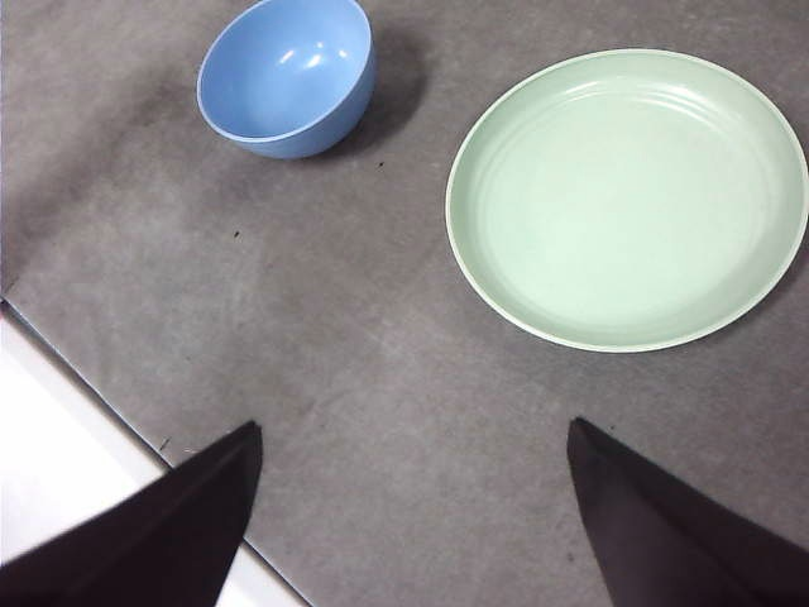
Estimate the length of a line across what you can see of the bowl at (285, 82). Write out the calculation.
Real span ≈ 13.3 cm
Opposite edges: (199, 79), (374, 79)
Apparent span = 374 - 199 = 175 px
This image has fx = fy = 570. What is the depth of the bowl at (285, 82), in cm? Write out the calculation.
Distance = focal length × real span / apparent span = 570 × 13.3 / 175 = 43.3 cm
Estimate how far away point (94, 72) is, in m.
0.549
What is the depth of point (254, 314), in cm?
40.3
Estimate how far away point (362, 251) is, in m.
0.397
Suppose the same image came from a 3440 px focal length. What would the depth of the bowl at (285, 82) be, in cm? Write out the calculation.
Distance = focal length × real span / apparent span = 3440 × 13.3 / 175 = 261.4 cm
